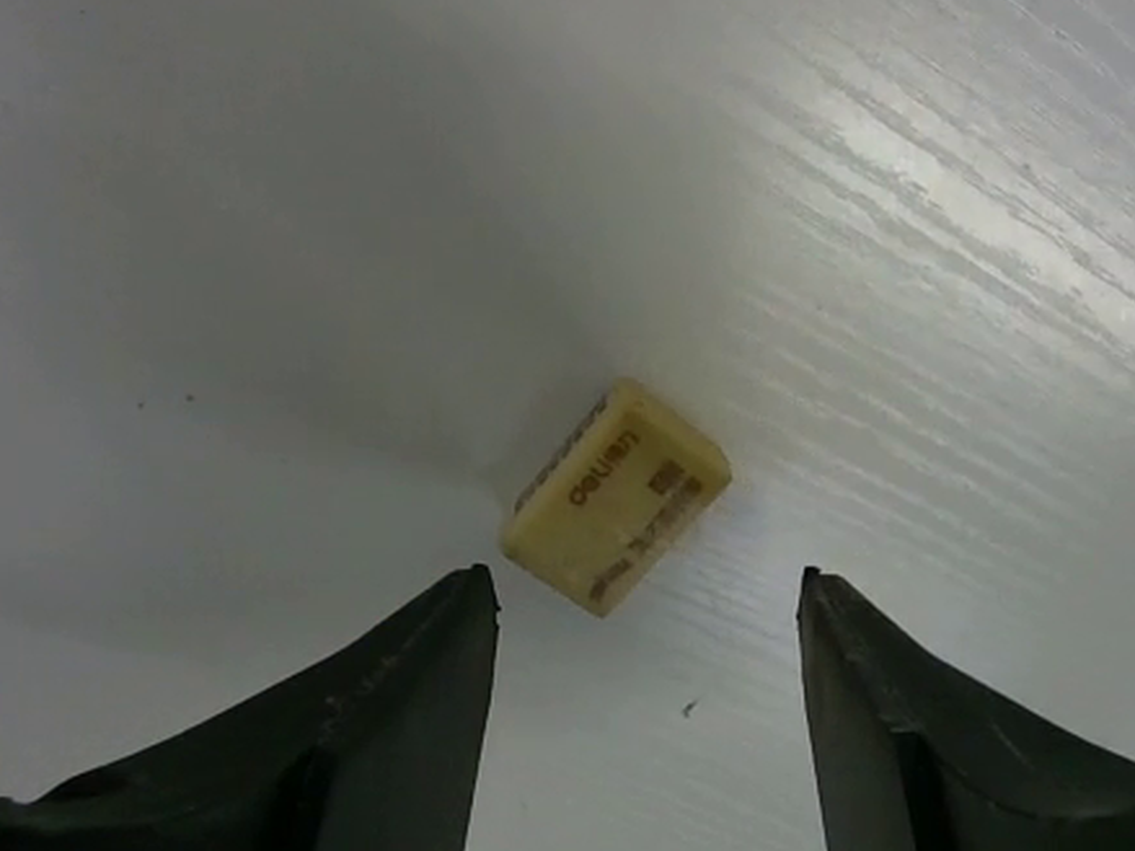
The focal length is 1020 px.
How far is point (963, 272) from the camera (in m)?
0.158
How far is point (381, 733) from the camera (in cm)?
9.3
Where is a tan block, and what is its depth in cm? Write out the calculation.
Position in the image: (637, 472)
Edges: (549, 580), (683, 419)
Span in pixels = sqrt((683 - 549)^2 + (580 - 419)^2) = 209 px
True span ≈ 3.3 cm
Depth = focal length * true span / span in pixels = 1020 * 3.3 / 209 = 16.1 cm
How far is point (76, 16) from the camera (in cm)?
13.5
